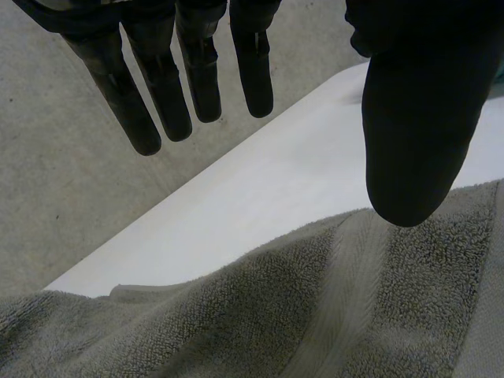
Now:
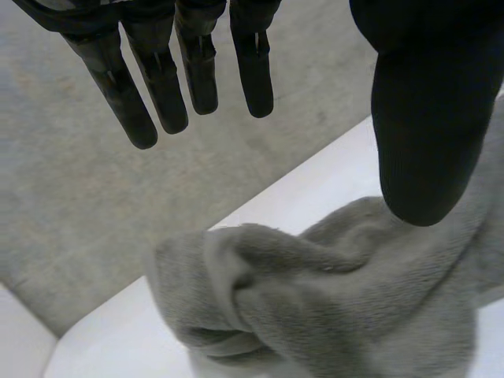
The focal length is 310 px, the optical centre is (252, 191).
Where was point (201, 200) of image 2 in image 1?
[93, 213]
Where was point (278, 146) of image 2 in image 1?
[178, 152]
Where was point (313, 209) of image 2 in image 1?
[203, 217]
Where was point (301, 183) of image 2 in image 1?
[199, 189]
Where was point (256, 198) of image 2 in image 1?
[156, 208]
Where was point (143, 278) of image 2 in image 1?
hidden
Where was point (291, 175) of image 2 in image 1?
[193, 181]
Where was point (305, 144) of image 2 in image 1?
[207, 149]
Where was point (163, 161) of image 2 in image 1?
[41, 171]
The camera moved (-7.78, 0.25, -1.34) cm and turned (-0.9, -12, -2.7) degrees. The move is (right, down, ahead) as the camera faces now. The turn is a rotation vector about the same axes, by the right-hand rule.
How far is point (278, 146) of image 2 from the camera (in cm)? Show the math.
Match in image 1: (178, 152)
Lens distortion: small
Without the rotation = (178, 152) rotated by (0.9, 12, 2.7) degrees = (246, 146)
Shift in x = 246 - 278 = -32 px
Pixels from centre = 246 - 252 = -6 px
Depth = (focal length · move right - pixels from centre · move ahead) / shift = (310 · (-7.78) - (-6) · (-1.34)) / (-32) = (-2411.8 - 8.04) / (-32) = -2419.84 / (-32) = 75.6 cm
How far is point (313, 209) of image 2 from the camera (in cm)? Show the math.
Match in image 1: (203, 217)
Lens distortion: small
Without the rotation = (203, 217) rotated by (0.9, 12, 2.7) degrees = (267, 211)
Shift in x = 267 - 313 = -46 px
Pixels from centre = 267 - 252 = 15 px
Depth = (focal length · move right - pixels from centre · move ahead) / shift = (310 · (-7.78) - 15 · (-1.34)) / (-46) = (-2411.8 - (-20.1)) / (-46) = -2391.7 / (-46) = 52.0 cm
